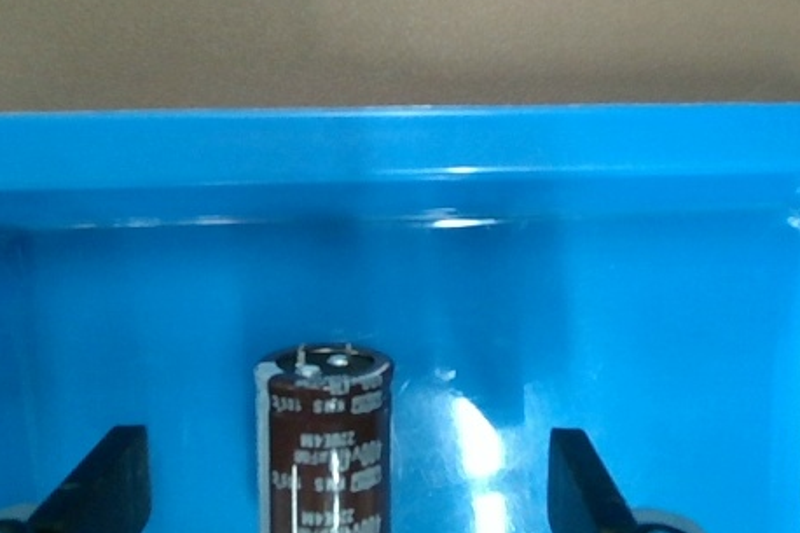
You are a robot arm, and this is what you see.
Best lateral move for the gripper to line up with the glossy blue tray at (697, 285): right.
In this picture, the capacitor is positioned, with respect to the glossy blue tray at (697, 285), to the left.
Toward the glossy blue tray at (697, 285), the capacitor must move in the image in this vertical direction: up.
